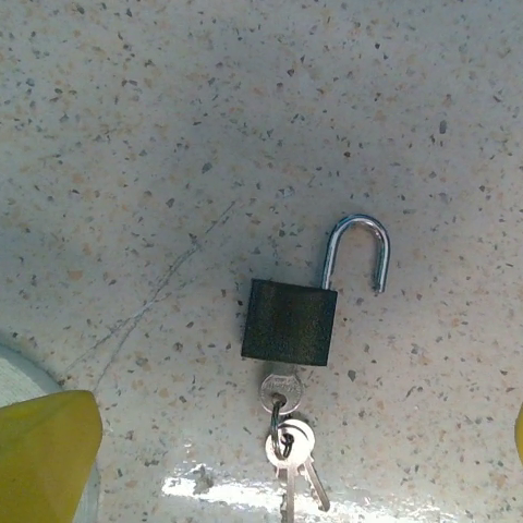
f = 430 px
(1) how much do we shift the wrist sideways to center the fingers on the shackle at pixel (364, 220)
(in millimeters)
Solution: 21 millimeters to the right
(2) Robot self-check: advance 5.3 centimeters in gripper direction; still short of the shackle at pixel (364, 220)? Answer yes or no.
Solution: yes
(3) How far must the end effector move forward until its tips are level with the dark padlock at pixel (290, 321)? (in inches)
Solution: 2.2 inches
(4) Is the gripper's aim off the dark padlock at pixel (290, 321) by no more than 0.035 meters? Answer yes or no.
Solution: yes
